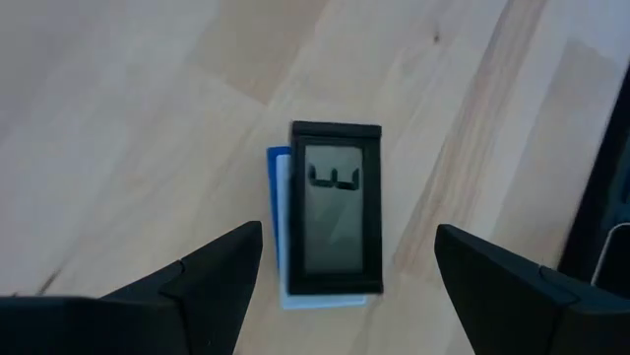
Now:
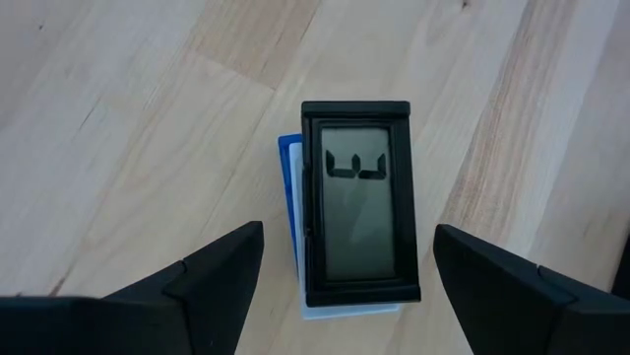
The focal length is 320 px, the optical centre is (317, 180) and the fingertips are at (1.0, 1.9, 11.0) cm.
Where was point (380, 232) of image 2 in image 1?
[352, 235]
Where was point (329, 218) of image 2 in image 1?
[309, 221]
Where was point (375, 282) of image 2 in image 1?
[346, 277]
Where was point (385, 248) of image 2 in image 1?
[356, 249]
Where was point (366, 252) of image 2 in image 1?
[340, 251]
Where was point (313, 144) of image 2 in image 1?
[298, 157]
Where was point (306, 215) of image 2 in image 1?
[290, 218]
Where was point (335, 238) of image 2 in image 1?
[313, 238]
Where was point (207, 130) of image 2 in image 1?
[202, 138]
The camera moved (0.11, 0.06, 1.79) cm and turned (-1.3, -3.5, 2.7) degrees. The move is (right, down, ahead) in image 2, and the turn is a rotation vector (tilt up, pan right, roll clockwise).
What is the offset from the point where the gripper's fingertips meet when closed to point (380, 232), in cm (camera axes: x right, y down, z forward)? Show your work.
In image 1: (352, 235)
Lens distortion: small
With the camera's turn undone = (352, 235) rotated by (1.3, 3.5, -2.7) degrees = (374, 226)
Disparity in x = 374 - 380 = -6 px, too small to triangulate
Depth: about 10.1 cm
Right of the camera = (x - centre x) * depth / focal length = (380 - 317) * 10.1 / 320 = 2.0 cm
Down from the camera = (y - centre y) * depth / focal length = (232 - 180) * 10.1 / 320 = 1.6 cm
From the fingertips = (right, down, depth) - fingertips = (2.0, 1.6, 10.1) - (1.0, 1.9, 11.0) = (1.0, -0.3, -0.9) cm
Is that point where the fingertips would close? yes
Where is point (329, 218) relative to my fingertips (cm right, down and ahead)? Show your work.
In image 1: (309, 221)
Lens distortion: small
With the camera's turn undone = (309, 221) rotated by (1.3, 3.5, -2.7) degrees = (330, 214)
Disparity in y = 214 - 218 = -4 px, too small to triangulate
Depth: about 10.0 cm
Right of the camera = (x - centre x) * depth / focal length = (329 - 317) * 10.0 / 320 = 0.4 cm
Down from the camera = (y - centre y) * depth / focal length = (218 - 180) * 10.0 / 320 = 1.2 cm
From the fingertips = (right, down, depth) - fingertips = (0.4, 1.2, 10.0) - (1.0, 1.9, 11.0) = (-0.6, -0.7, -1.0) cm
Is that point where the fingertips would close? maybe
